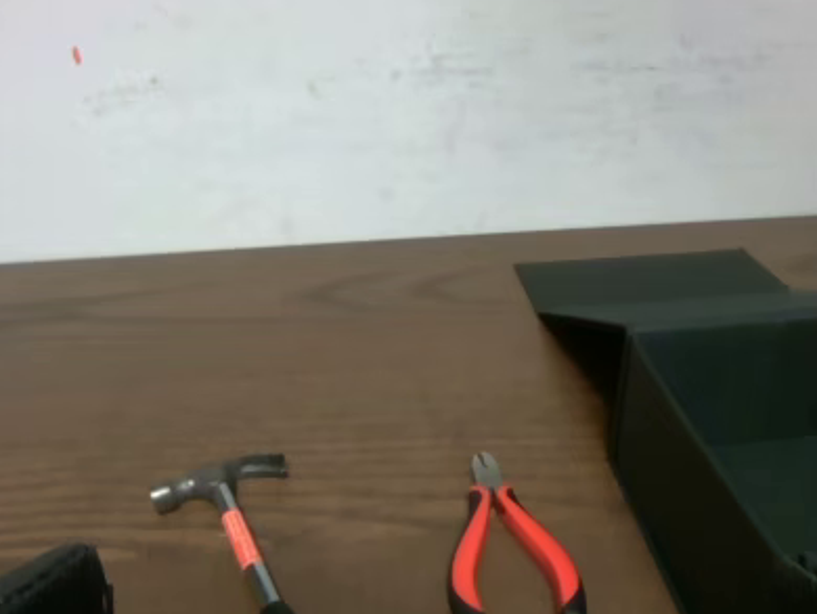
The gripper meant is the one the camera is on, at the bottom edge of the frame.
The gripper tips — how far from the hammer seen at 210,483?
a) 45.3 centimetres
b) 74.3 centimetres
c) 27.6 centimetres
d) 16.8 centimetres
c) 27.6 centimetres
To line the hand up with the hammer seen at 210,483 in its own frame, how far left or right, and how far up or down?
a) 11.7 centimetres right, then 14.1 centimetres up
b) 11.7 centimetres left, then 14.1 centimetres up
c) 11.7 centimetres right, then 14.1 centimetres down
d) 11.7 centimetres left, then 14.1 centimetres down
d) 11.7 centimetres left, then 14.1 centimetres down
